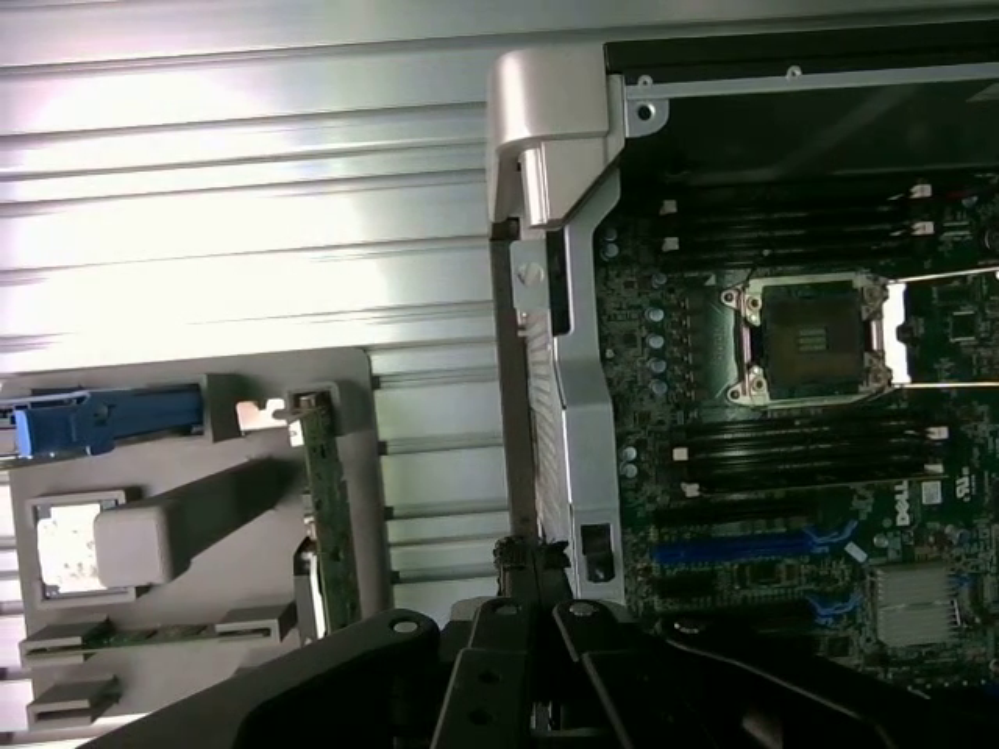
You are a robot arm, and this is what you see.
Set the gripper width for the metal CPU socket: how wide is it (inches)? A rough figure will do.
Roughly 3 inches

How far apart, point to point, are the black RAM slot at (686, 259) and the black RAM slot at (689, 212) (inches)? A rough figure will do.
Roughly 1 inch

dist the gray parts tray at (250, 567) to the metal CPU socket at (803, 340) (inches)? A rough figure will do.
Roughly 14 inches

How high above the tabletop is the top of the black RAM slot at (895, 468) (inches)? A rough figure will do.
Roughly 1 inch

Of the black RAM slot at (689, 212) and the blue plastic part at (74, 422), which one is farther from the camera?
The black RAM slot

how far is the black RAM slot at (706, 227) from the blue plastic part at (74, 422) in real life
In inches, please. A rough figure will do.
Roughly 12 inches

